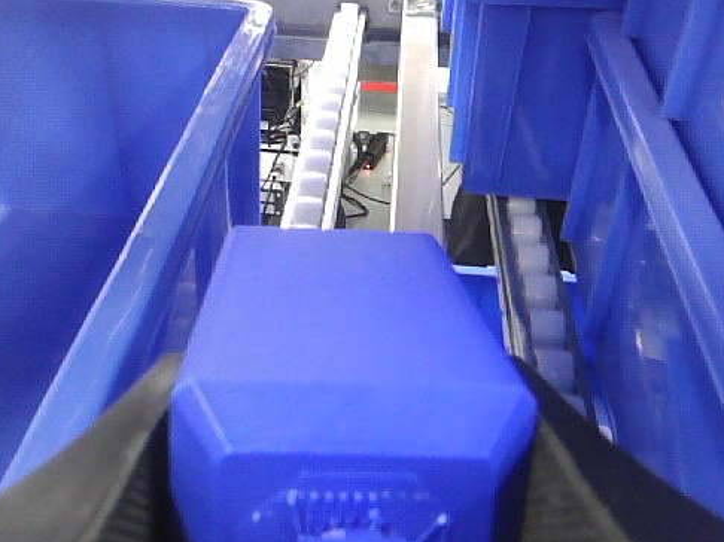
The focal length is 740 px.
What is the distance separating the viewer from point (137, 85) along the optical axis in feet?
1.575

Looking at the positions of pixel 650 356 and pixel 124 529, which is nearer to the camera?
pixel 124 529

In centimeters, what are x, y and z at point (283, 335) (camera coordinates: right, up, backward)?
(-1.1, -0.9, -10.4)

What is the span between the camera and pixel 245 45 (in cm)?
40.7

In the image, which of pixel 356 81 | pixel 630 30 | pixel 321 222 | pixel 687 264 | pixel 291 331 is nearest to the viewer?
pixel 291 331

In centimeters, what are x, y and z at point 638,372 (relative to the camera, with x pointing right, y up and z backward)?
(14.1, -5.2, -38.7)

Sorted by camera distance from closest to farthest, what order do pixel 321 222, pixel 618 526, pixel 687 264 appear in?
pixel 618 526, pixel 687 264, pixel 321 222

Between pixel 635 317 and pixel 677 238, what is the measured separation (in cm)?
10.5

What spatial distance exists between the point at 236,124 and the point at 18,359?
202mm

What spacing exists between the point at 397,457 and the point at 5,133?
50.9cm

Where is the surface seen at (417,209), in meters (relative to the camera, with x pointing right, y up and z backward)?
(0.042, 0.046, -0.549)

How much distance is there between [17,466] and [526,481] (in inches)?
5.75

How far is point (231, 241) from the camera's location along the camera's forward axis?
0.147m

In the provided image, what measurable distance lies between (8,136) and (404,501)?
0.510 m

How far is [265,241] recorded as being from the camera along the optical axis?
14.7cm

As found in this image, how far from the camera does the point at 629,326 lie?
0.404m

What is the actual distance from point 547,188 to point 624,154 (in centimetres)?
19.2

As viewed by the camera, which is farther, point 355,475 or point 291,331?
point 291,331

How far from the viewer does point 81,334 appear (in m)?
0.230

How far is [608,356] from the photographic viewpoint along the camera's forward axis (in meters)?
0.439

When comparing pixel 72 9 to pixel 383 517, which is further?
pixel 72 9

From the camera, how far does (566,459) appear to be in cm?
8.7

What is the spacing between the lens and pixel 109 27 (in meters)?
0.456
